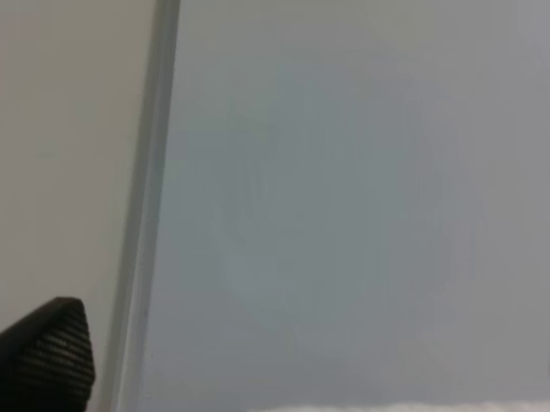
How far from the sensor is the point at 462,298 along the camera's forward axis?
36.5 centimetres

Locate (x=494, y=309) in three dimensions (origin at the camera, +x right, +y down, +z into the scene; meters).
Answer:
(0.139, 0.066, 0.361)

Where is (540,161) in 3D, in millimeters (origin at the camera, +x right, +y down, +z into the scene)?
(194, -32, 416)

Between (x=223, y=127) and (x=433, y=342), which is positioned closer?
(x=433, y=342)

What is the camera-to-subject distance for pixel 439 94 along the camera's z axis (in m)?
0.444

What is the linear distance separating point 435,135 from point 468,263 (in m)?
0.104

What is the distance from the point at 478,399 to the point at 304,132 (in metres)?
0.219

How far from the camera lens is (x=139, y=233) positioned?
393 mm

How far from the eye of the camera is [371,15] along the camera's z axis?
0.484 m

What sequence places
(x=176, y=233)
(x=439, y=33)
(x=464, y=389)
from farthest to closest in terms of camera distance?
(x=439, y=33), (x=176, y=233), (x=464, y=389)

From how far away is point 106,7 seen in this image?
493mm

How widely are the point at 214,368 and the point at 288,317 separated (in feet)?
0.180

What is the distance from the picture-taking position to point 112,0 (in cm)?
49.8

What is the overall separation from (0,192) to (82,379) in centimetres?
32.5

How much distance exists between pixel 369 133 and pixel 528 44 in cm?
16.0

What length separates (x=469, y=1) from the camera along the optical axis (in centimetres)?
49.1

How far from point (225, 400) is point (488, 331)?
6.52 inches

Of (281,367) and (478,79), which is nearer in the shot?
(281,367)

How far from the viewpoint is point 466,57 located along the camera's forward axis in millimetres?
460

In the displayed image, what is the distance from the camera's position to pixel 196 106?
446 millimetres

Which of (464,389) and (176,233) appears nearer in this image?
(464,389)

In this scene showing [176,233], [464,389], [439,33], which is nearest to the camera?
[464,389]

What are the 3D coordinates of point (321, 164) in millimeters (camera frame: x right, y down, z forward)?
(35, -31, 420)
